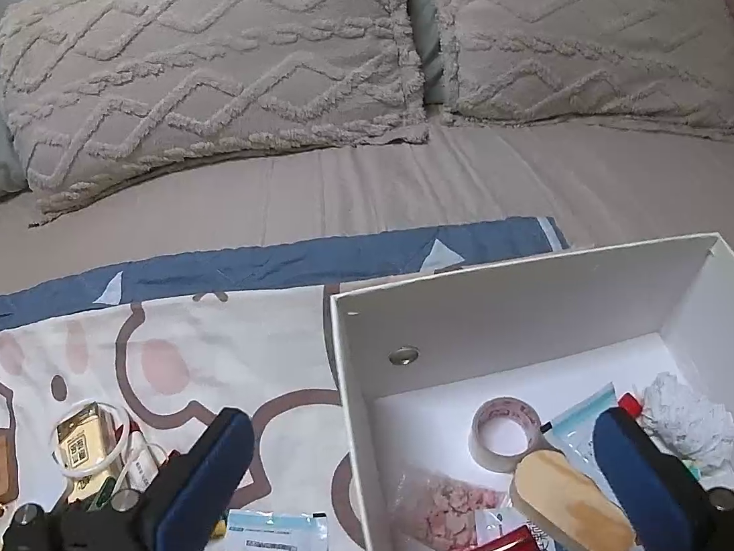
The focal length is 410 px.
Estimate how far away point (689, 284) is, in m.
0.265
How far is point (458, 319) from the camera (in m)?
0.238
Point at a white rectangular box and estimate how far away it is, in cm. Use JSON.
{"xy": [545, 329], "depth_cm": 26.7}
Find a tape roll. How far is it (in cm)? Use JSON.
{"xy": [515, 411], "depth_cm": 25.1}
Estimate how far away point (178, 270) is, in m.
0.340
